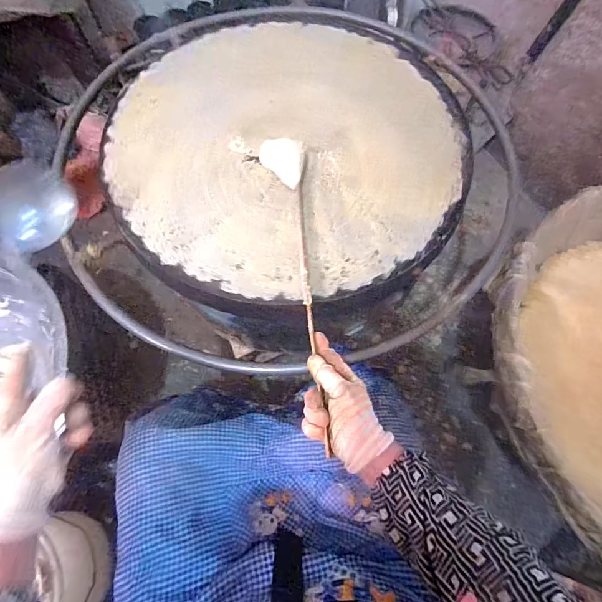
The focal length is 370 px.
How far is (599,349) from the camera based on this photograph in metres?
0.734

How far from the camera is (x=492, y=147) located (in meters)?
1.210

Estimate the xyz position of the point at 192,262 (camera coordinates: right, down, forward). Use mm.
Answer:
(-162, -60, 561)

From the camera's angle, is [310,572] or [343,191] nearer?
[310,572]

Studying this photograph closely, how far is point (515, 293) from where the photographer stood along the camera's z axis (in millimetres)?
635

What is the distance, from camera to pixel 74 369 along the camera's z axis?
92.8 centimetres

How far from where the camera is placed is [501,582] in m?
0.318

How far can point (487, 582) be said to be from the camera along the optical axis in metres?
0.323

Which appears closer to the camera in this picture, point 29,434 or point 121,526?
point 29,434

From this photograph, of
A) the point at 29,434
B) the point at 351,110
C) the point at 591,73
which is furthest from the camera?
the point at 591,73

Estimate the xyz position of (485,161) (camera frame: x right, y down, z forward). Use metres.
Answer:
(0.615, -0.469, 1.226)

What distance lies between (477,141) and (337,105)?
2.544 ft

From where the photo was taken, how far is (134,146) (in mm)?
650

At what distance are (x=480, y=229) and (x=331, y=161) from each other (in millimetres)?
856

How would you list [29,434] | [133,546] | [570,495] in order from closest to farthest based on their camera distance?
[29,434], [133,546], [570,495]

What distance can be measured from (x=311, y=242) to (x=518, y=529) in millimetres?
868

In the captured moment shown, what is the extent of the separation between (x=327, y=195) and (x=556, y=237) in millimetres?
511

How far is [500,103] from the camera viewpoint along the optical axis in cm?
117.7

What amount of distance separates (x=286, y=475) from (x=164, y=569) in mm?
182

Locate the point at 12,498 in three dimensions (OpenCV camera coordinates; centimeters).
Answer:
(-24.4, 16.6, 32.3)

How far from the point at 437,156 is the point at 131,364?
0.902 m

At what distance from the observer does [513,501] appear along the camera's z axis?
2.974 ft

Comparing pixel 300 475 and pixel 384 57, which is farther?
pixel 384 57
